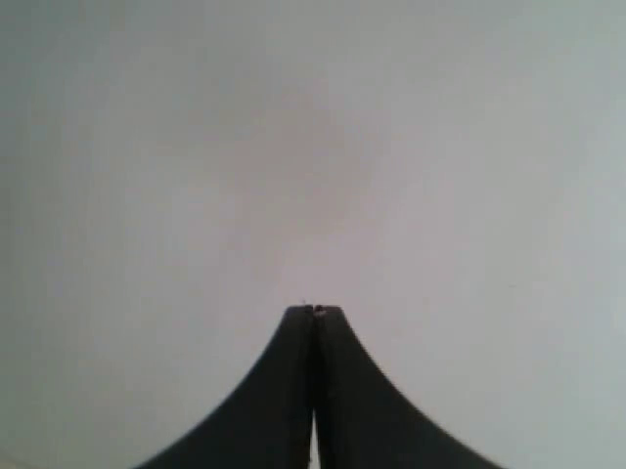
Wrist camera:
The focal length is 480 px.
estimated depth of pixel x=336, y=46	20 inches.
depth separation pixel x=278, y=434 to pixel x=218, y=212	19 inches.
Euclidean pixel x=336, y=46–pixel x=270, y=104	4 inches.
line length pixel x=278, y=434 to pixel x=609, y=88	22 inches.
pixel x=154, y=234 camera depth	22 inches.
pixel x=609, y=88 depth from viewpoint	20 inches.
